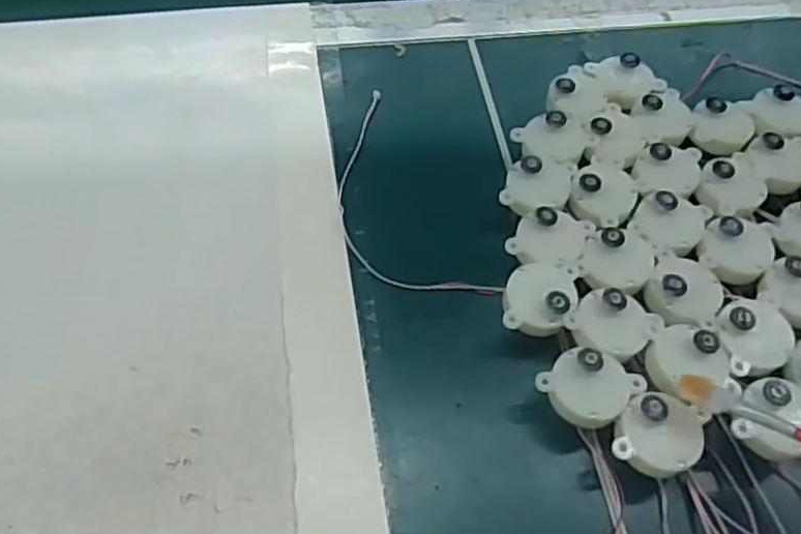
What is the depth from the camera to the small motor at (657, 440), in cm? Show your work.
Edges: (611, 442), (705, 442)
Physical span across the view: about 3.9 cm
Span in the image = 705 - 611 = 94 px
Focal length: about 720 px
Depth = focal length * physical span / span in the image = 720 * 3.9 / 94 = 29.9 cm
